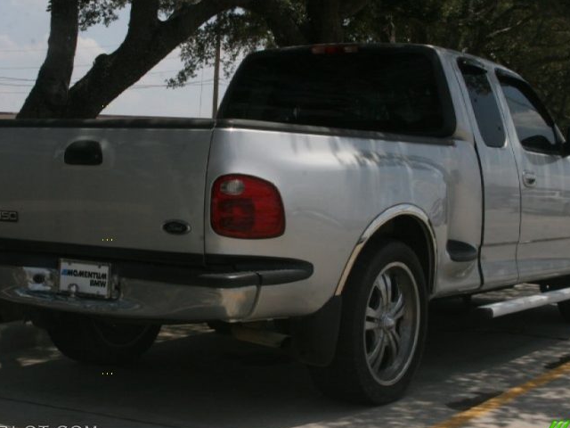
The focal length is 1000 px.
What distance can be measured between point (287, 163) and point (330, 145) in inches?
14.4

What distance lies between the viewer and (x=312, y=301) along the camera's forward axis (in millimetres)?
5088

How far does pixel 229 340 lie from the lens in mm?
7820

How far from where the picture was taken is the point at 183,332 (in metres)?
8.10

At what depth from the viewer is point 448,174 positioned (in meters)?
6.17

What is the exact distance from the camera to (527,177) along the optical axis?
7137 millimetres

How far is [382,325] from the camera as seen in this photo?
573cm

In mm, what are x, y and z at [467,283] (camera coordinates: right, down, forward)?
(1177, 452, 6500)

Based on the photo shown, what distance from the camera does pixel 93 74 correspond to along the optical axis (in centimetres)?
810

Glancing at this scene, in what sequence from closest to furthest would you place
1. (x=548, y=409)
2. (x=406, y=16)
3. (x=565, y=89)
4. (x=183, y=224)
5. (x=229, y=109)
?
(x=183, y=224) → (x=548, y=409) → (x=229, y=109) → (x=406, y=16) → (x=565, y=89)

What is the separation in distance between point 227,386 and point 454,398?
138cm

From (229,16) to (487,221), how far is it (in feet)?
35.8

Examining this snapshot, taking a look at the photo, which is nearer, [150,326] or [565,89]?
[150,326]

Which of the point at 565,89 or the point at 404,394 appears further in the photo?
the point at 565,89

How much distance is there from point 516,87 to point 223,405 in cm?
354

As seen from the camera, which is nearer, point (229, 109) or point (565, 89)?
point (229, 109)

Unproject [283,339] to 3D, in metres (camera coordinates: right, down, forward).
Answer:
(-0.01, 0.65, 5.26)

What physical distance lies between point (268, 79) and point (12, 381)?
2.70 metres

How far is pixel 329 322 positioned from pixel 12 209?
184cm

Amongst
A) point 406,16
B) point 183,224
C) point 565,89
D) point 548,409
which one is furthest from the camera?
point 565,89

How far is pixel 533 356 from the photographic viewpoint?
741 centimetres

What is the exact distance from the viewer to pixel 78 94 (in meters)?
8.04

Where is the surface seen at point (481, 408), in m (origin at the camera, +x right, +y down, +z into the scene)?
(1.12, 1.11, 5.77)
